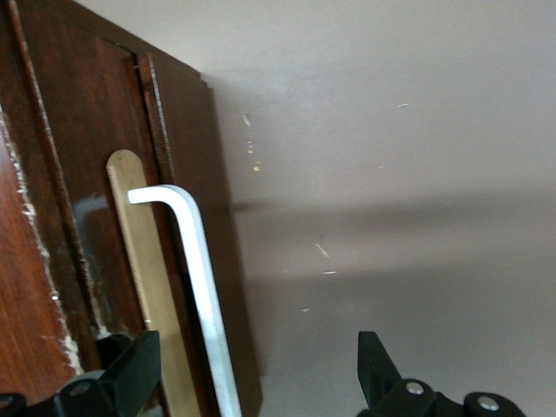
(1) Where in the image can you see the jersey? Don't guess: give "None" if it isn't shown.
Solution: None
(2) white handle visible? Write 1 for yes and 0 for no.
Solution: 1
